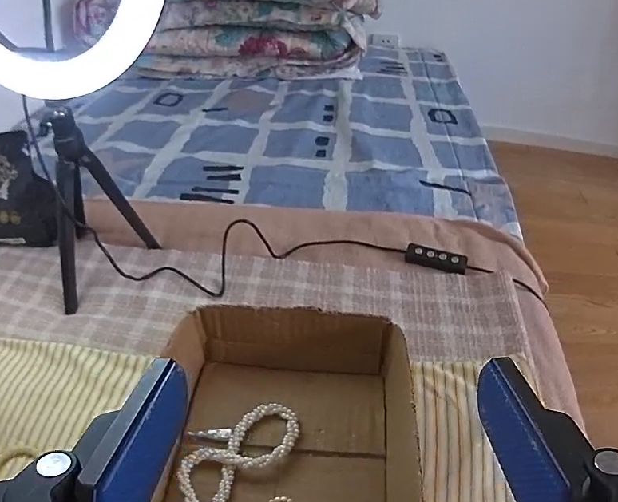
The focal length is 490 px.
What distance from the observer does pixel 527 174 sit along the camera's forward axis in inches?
56.22

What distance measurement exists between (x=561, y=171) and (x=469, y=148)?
828 millimetres

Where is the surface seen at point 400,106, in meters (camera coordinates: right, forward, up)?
(0.192, 0.999, 0.306)

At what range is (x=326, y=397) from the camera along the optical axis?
379mm

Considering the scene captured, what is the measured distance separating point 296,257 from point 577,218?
103.3cm

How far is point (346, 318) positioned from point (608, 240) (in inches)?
42.77

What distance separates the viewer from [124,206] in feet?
1.67

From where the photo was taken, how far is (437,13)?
1.41 metres

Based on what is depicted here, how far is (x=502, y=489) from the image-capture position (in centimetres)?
30.9

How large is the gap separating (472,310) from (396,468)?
0.21 m

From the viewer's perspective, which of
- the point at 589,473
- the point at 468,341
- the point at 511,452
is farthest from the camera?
the point at 468,341

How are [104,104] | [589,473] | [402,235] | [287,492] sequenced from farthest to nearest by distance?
[104,104]
[402,235]
[287,492]
[589,473]

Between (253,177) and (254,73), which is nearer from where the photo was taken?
(253,177)

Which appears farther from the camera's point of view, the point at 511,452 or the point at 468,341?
the point at 468,341

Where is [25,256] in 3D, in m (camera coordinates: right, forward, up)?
(-0.348, 0.531, -0.009)

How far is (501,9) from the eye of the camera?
1.36 metres

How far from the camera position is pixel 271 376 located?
39.8 cm

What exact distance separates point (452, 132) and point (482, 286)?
1.617 feet

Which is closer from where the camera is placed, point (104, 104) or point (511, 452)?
point (511, 452)

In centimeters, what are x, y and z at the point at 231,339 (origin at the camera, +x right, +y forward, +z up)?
(-6.4, 39.7, -7.3)

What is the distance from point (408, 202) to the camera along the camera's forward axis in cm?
66.7

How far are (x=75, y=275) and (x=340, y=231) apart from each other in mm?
311

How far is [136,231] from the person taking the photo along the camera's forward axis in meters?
0.53
